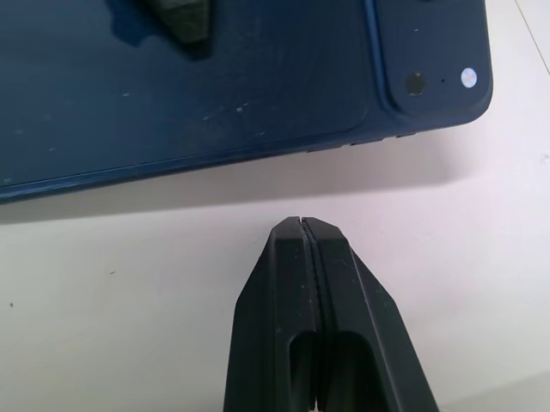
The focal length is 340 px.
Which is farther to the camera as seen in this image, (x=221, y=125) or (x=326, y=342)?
(x=221, y=125)

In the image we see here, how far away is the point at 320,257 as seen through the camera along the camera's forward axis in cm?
7.1

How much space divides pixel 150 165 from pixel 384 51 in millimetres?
75

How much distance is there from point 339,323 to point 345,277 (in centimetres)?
1.0

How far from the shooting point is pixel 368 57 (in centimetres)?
10.0

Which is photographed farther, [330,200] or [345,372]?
[330,200]

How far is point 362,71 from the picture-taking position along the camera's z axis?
0.100m

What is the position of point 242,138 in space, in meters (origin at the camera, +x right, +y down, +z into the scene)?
(-0.008, -0.018, 0.092)

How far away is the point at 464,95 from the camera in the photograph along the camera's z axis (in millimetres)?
104

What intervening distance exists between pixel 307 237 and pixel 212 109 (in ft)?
0.144

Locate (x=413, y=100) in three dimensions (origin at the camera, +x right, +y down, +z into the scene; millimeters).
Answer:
(43, -32, 102)

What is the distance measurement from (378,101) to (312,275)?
6.1 cm

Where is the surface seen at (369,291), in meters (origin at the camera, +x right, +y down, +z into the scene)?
(0.019, 0.017, 0.066)

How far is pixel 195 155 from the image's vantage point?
0.299 feet

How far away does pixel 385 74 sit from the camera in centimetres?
10.0

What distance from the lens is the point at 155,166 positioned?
0.090 m

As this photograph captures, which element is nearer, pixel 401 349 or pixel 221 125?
pixel 401 349

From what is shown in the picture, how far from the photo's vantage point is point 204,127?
0.301 feet

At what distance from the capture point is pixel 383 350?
0.056 m
